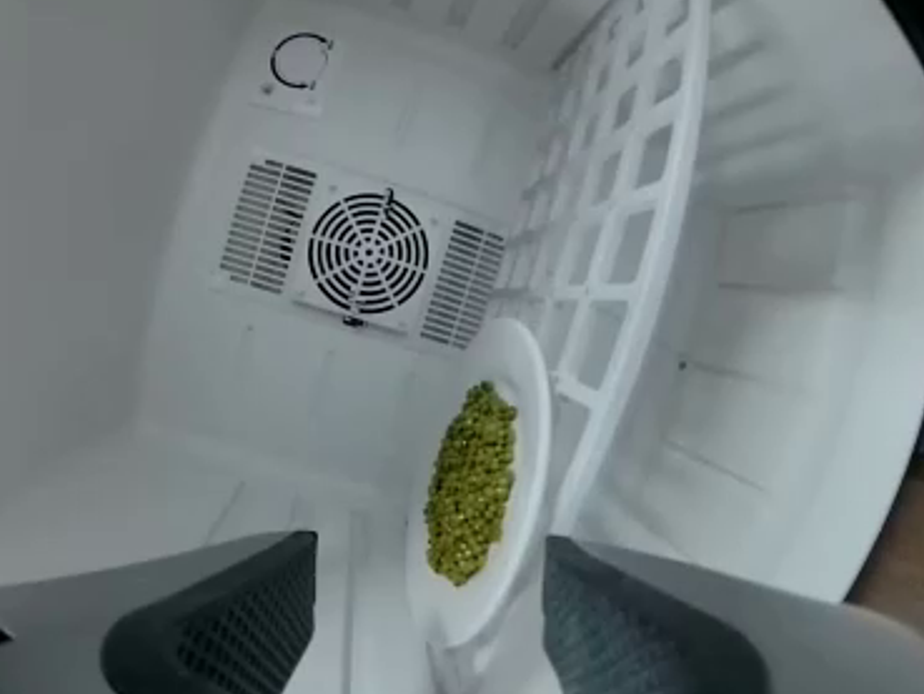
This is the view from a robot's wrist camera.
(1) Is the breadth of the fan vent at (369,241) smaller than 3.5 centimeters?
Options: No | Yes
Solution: No
